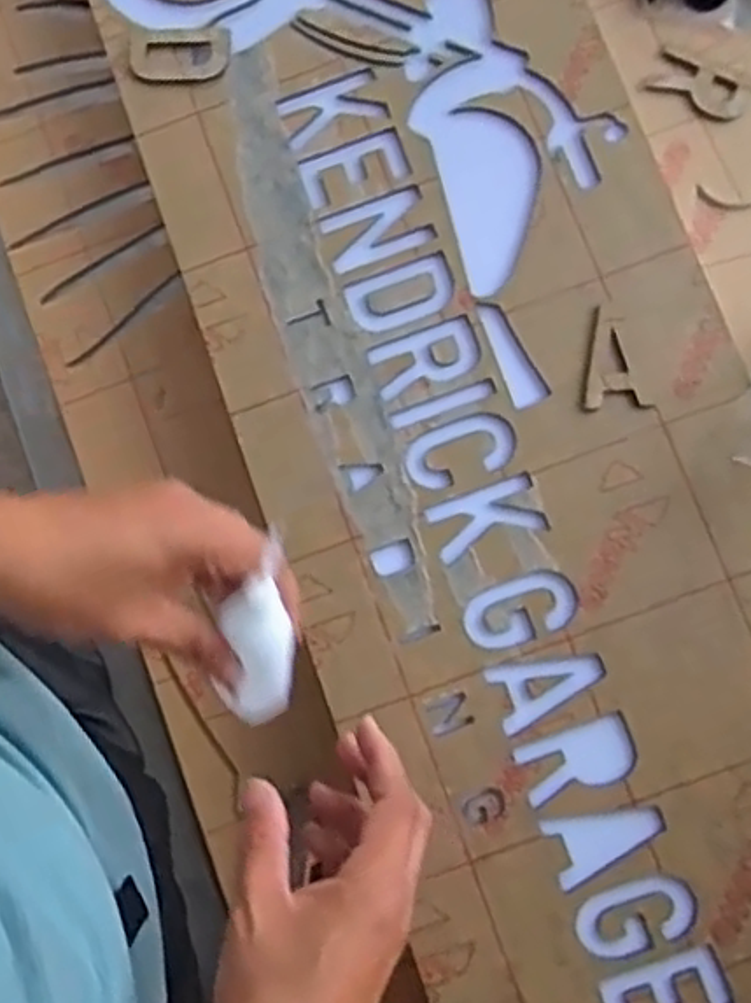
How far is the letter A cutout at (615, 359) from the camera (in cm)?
59.6
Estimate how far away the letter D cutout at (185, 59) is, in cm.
64.6
